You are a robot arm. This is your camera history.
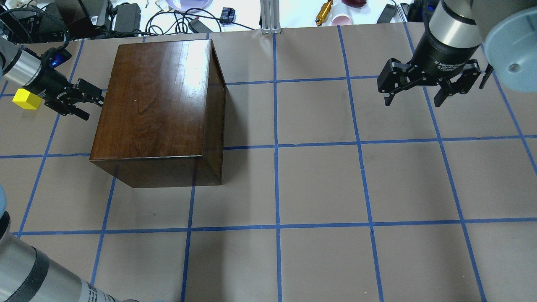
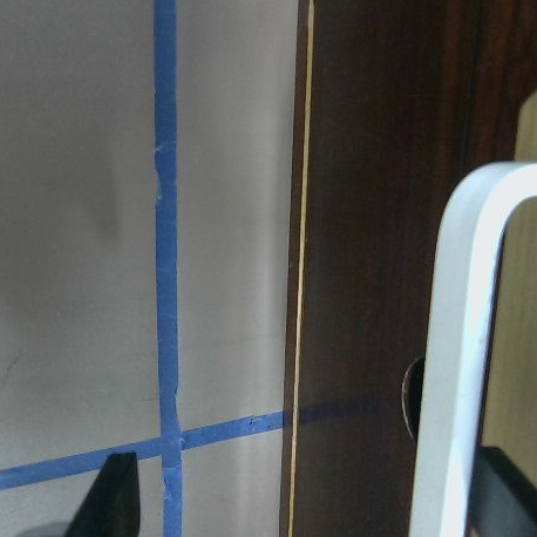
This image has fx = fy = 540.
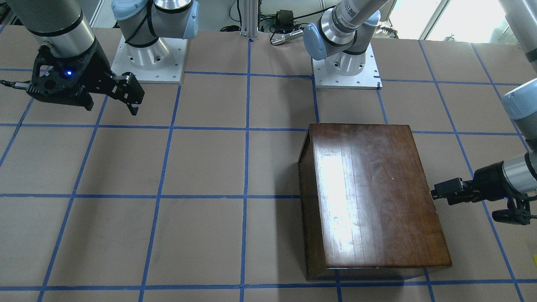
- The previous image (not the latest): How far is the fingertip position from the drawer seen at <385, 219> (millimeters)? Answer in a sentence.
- The gap from the gripper tips to the drawer seen at <385, 219> is around 96 mm.
